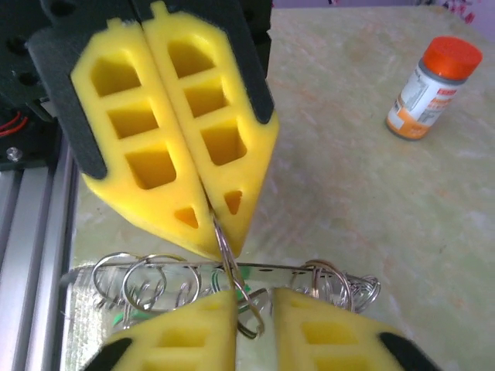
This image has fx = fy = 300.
The metal strip located at (45, 340): left or right of the hand? Left.
What is the projected distance from the fingertips to the orange-capped bottle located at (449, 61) along the approach direction? 251 mm.
If the end effector should aim straight at the orange-capped bottle, what in-plane move is needed? 197 mm to the right; 61 mm up.
Please estimate how far the metal strip located at (45, 340) lies ahead of the gripper tips along its pointing axis. 81 mm.
